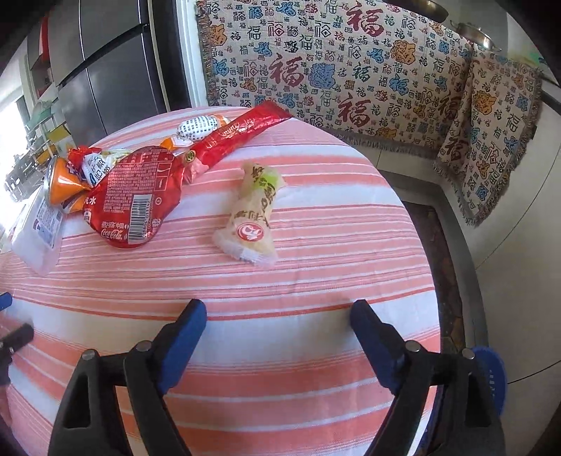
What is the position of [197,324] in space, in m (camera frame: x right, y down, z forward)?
(-0.041, 0.042, 0.100)

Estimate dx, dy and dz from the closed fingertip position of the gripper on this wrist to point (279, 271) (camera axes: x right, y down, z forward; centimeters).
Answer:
(0.1, -1.8, 0.7)

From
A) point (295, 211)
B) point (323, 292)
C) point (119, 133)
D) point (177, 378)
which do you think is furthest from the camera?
point (119, 133)

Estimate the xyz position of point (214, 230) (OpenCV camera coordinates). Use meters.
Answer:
(-0.048, -0.010, 0.158)

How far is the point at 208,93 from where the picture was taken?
26.34 inches

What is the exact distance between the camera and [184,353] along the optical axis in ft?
0.265

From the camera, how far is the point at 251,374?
0.317 ft

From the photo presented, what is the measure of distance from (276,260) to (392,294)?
8.1 cm

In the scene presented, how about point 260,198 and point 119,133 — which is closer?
point 260,198

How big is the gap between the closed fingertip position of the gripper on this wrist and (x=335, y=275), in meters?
0.040

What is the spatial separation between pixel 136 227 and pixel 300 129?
0.241m

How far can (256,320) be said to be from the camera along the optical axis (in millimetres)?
116

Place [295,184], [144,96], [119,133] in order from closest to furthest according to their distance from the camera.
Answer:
[295,184] < [119,133] < [144,96]

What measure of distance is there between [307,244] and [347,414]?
4.42 inches

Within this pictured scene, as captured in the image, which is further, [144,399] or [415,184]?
[415,184]

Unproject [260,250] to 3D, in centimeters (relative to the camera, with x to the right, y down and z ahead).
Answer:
(-1.0, 0.5, 13.2)

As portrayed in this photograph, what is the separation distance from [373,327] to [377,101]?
824mm

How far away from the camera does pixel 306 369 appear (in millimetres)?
99

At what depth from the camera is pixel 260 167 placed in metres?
0.163

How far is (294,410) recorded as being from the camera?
8.4 cm

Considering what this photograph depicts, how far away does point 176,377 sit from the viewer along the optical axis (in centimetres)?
6.8

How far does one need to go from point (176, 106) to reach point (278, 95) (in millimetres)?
411

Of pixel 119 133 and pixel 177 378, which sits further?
pixel 119 133

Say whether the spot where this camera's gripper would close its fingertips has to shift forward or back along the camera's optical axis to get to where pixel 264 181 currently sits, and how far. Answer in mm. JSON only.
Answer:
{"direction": "forward", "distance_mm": 21}

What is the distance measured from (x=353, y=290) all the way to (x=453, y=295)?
31.19 inches

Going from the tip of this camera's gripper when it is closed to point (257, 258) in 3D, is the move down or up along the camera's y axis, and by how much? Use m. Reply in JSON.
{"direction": "up", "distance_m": 0.027}

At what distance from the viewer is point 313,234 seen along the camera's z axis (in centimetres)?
15.5
